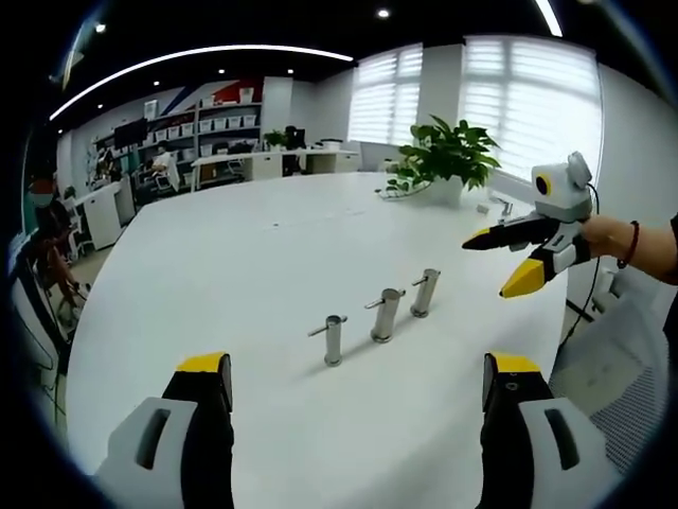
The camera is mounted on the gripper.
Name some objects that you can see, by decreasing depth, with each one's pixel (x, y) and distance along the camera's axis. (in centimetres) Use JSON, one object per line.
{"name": "white storage bin", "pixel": [248, 120], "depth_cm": 400.8}
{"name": "white storage bin", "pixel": [233, 122], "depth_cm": 382.1}
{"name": "white storage bin", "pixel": [246, 94], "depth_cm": 369.0}
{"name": "white storage bin", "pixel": [204, 125], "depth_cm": 346.7}
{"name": "black office chair", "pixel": [295, 137], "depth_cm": 334.0}
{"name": "white storage bin", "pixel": [186, 129], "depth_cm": 328.8}
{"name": "white window blind", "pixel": [386, 87], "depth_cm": 298.7}
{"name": "green potted plant", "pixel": [275, 139], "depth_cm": 294.2}
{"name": "white desk", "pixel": [257, 165], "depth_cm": 253.0}
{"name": "green potted plant", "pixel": [444, 157], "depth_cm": 72.4}
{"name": "metal cylinder with handle", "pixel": [421, 306], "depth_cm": 28.1}
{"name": "white desk", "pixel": [356, 327], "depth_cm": 26.3}
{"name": "metal cylinder with handle", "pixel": [381, 332], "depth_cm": 23.9}
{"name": "metal cylinder with handle", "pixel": [332, 328], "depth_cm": 18.3}

